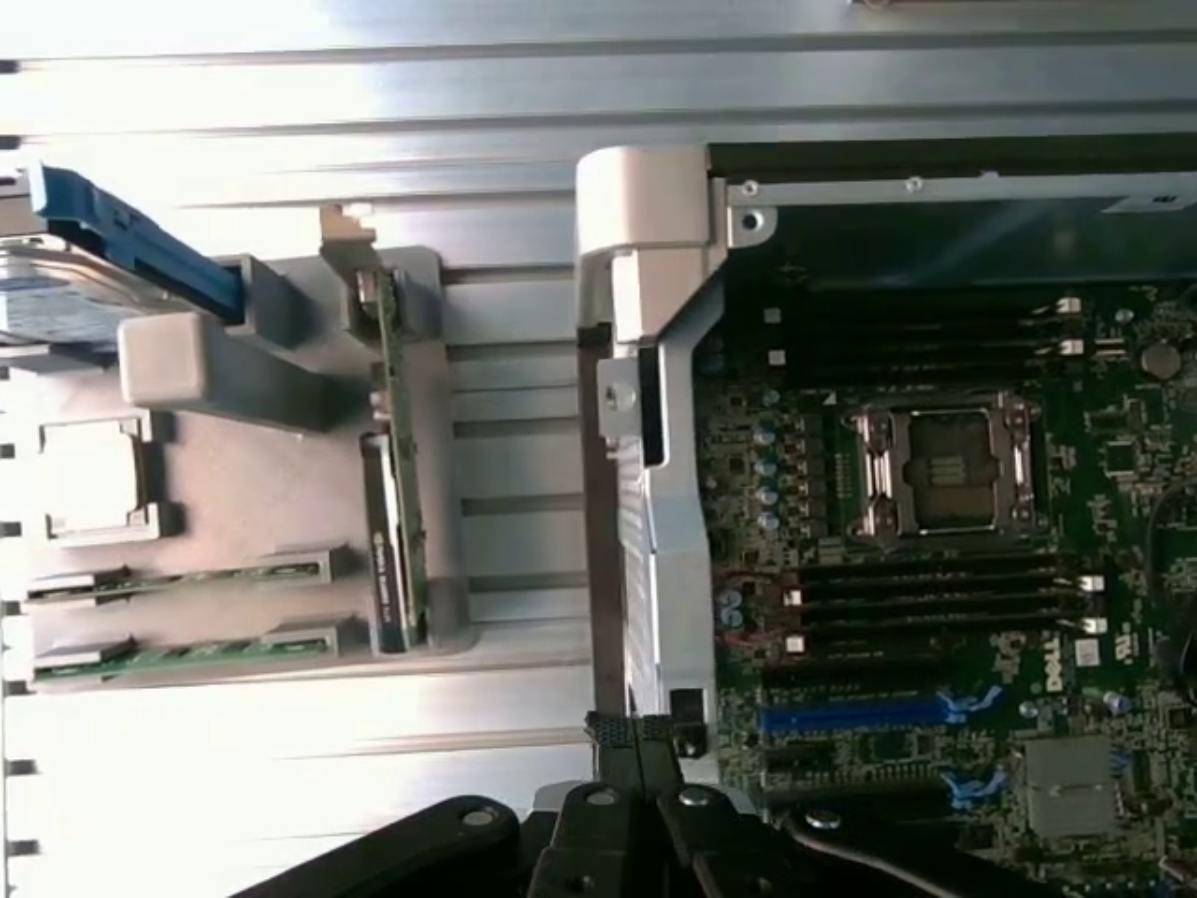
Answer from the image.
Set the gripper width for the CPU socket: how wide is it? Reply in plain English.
About 0.085 m across.
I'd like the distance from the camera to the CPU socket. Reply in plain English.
The depth is 0.365 m.
